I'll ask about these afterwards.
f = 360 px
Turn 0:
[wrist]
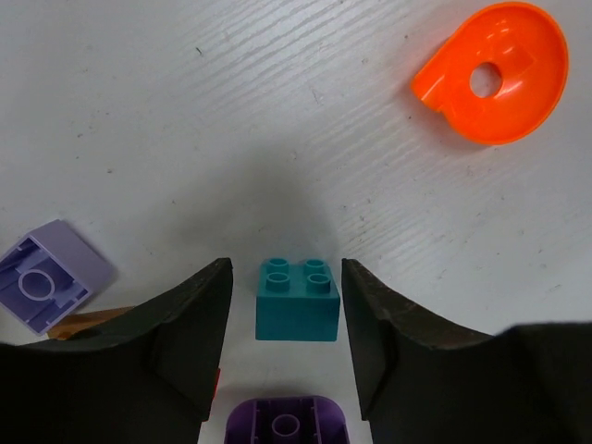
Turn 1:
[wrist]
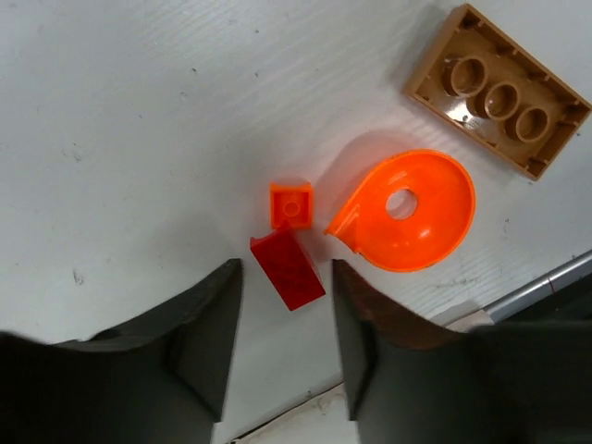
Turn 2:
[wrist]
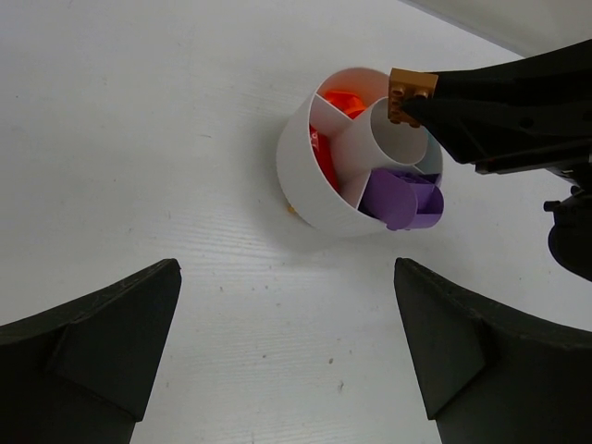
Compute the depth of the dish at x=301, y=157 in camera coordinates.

From the viewpoint of this photo, the dish at x=301, y=157 is 302 millimetres away.

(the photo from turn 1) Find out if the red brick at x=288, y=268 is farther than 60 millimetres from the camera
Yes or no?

Yes.

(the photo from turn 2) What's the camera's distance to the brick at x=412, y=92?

From the lens, the brick at x=412, y=92 is about 256 millimetres away.

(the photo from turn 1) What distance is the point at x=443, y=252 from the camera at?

Relative to the camera, the point at x=443, y=252 sits at a depth of 141 millimetres.

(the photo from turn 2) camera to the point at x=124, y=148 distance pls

Seen from the camera, the point at x=124, y=148 lies at a depth of 317 millimetres.

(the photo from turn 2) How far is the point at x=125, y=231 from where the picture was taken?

The range from the camera to the point at x=125, y=231 is 303 millimetres.

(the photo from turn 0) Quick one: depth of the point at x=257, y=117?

The range from the camera to the point at x=257, y=117 is 144 millimetres.

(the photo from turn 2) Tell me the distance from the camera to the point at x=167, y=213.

Seen from the camera, the point at x=167, y=213 lies at a depth of 321 millimetres.

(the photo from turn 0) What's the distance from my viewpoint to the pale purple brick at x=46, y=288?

From where the picture was taken, the pale purple brick at x=46, y=288 is about 142 millimetres away.

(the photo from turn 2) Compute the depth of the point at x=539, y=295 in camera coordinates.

The photo places the point at x=539, y=295 at a depth of 521 millimetres.

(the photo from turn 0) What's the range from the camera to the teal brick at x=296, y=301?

The estimated depth of the teal brick at x=296, y=301 from the camera is 134 millimetres.

